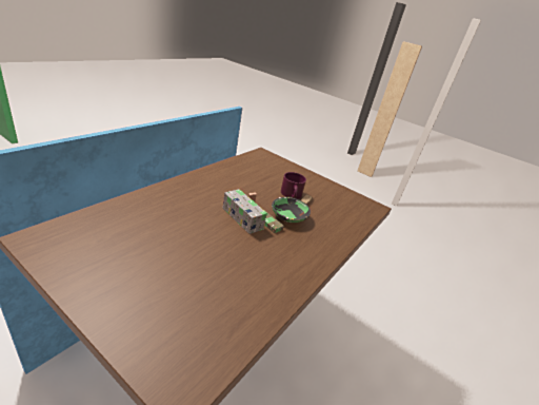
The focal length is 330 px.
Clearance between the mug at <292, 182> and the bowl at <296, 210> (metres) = 0.018
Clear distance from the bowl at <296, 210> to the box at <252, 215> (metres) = 0.051
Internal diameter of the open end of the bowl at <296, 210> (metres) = 0.108
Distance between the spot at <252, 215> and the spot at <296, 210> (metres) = 0.197
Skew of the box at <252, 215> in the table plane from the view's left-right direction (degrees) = 51
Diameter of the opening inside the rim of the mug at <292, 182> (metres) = 0.069
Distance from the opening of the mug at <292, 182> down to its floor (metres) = 0.058
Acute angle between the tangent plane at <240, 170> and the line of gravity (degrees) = 90
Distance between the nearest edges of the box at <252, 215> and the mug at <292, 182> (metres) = 0.168
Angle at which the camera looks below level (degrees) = 31
